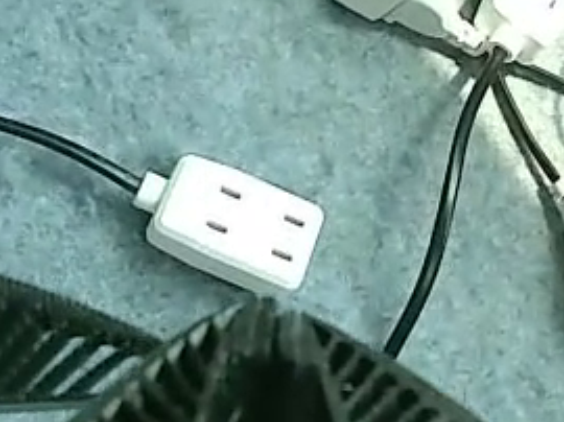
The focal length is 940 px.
> What size is the white plug at column 220, row 220 along its longest edge?
~5.2 cm
